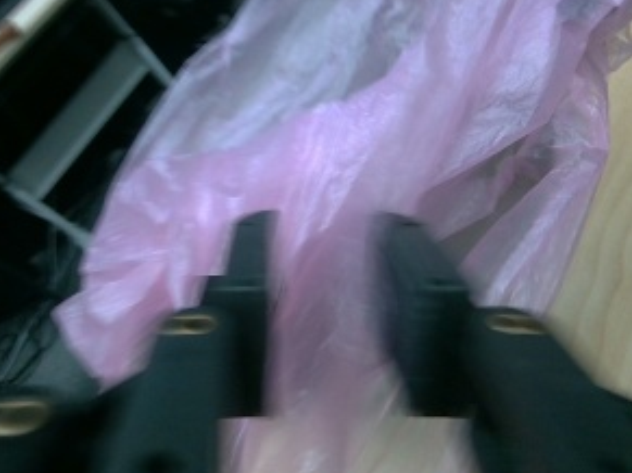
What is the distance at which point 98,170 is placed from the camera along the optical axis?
208.2cm

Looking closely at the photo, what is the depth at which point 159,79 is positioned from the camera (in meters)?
1.983

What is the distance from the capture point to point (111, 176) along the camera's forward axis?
2.050 metres

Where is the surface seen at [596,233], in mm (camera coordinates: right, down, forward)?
(201, -2, 350)

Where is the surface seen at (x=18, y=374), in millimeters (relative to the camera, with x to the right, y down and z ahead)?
(-1063, 492, 1600)

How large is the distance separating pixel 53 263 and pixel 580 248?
1992 millimetres

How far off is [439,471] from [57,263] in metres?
1.939

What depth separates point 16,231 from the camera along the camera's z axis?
1795mm

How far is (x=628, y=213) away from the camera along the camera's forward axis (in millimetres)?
348

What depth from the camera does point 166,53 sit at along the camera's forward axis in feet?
6.869

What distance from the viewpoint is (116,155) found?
2119 millimetres

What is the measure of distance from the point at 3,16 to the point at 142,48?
0.562 m

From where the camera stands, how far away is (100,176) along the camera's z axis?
2.084 meters

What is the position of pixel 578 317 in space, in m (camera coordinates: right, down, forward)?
(0.174, 0.054, 0.323)

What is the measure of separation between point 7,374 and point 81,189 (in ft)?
2.677

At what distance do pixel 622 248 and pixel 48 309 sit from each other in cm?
188.3

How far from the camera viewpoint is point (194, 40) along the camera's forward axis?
2183mm

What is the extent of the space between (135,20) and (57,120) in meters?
0.546
